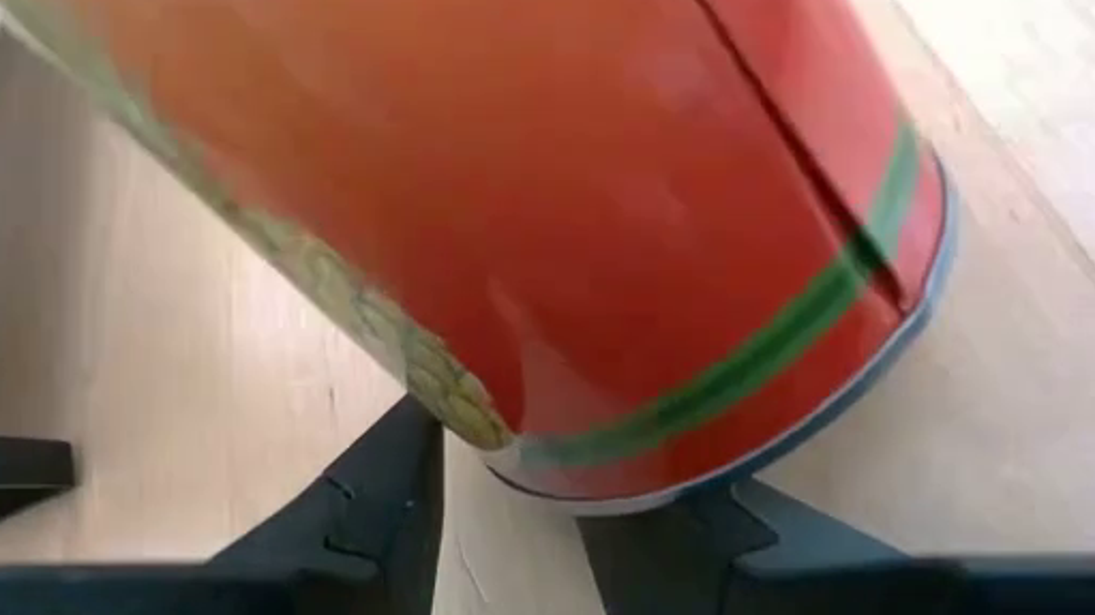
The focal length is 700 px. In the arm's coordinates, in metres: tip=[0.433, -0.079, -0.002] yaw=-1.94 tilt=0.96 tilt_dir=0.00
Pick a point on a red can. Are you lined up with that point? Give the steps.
Red can: pixel (474, 155)
Going straight down, the gripper lands at: (531, 424)
Offset right in the image ≈ 0.020 m (as if seen from straight overhead; perspective puts the point's pixel left of the landing spot)
Offset up in the image ≈ 0.001 m
Image right, in the arm's axes = (cos(yaw), sin(yaw)) = (cos(-1.94), sin(-1.94)) = (-0.361, -0.933)
Image up, in the arm's axes = (-sin(yaw), cos(yaw)) = (0.933, -0.361)
Move = offset right × image right + offset up × image up = 0.020 × (-0.361, -0.933) + 0.001 × (0.933, -0.361) = (-0.006, -0.019) m
New position = tip + move = (0.433, -0.079) + (-0.006, -0.019) = (0.427, -0.098) m
Distance to move = √((-0.006)² + (-0.019)²) = 0.01992 m
Lined up (within 0.02 m)? 0.01992 < 0.02, so yes
